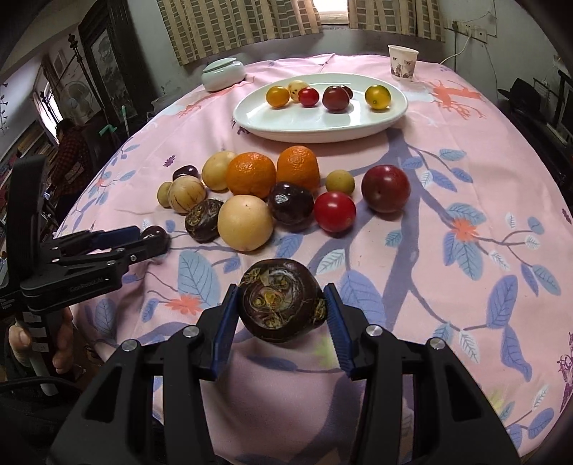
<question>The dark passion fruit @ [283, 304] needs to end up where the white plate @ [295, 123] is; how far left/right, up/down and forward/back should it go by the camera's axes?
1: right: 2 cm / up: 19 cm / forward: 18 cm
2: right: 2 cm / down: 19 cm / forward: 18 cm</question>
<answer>1: right: 2 cm / up: 19 cm / forward: 18 cm</answer>
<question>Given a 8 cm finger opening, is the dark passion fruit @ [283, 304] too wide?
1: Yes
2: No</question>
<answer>2: No</answer>
